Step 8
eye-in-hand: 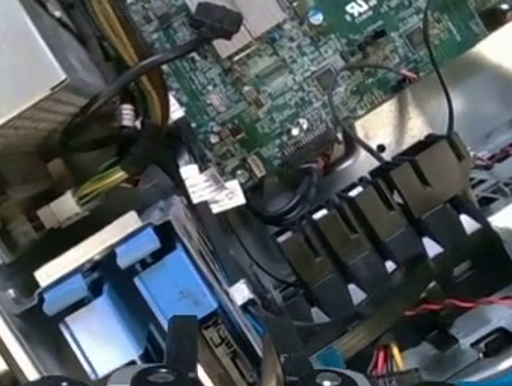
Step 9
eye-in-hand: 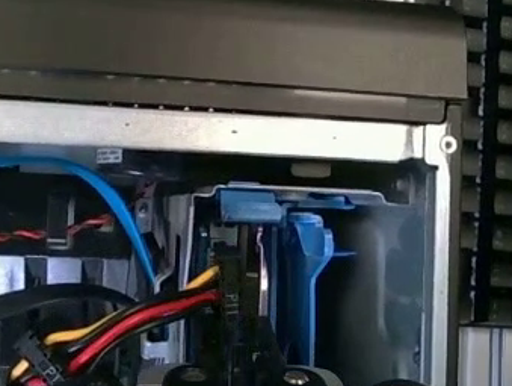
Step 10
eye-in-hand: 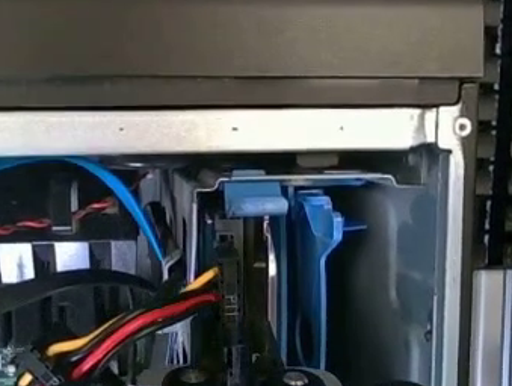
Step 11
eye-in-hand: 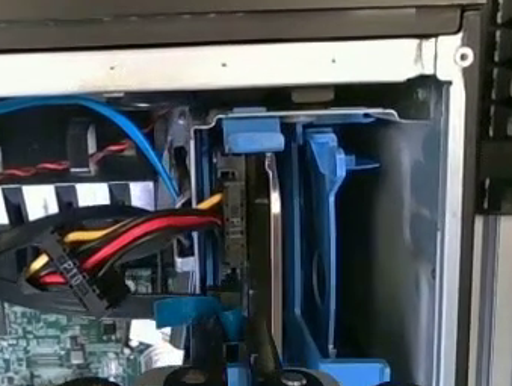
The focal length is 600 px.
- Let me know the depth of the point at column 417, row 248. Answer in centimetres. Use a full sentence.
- Measured from the camera, the point at column 417, row 248 is 19.7 cm away.
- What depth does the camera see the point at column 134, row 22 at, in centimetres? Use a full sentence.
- Along the camera's viewing axis, the point at column 134, row 22 is 14.6 cm out.
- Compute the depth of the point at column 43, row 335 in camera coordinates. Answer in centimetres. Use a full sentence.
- The range from the camera to the point at column 43, row 335 is 31.6 cm.
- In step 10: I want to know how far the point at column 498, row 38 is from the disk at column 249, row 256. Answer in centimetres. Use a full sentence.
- As the crow flies, the point at column 498, row 38 to the disk at column 249, row 256 is 21.8 cm.
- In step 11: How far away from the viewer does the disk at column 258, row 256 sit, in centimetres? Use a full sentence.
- The depth at the disk at column 258, row 256 is 18.1 cm.
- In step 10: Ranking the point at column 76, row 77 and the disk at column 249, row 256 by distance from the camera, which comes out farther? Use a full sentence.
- Seen from the camera, of the point at column 76, row 77 and the disk at column 249, row 256 the further one is the disk at column 249, row 256.
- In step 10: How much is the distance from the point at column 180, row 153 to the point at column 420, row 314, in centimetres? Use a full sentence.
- The real-world distance between the point at column 180, row 153 and the point at column 420, row 314 is approximately 9.5 cm.
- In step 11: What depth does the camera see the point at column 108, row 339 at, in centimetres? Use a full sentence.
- The point at column 108, row 339 is at a depth of 32.1 cm.
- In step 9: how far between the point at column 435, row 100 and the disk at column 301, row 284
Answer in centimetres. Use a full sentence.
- The distance from the point at column 435, row 100 to the disk at column 301, row 284 is 7.5 cm.
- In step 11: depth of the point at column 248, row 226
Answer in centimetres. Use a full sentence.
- The point at column 248, row 226 is at a depth of 17.8 cm.
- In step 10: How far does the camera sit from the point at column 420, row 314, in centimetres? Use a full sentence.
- The estimated depth of the point at column 420, row 314 from the camera is 19.3 cm.
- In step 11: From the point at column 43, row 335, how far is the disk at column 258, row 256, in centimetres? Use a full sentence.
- The real-world distance between the point at column 43, row 335 and the disk at column 258, row 256 is approximately 18.9 cm.
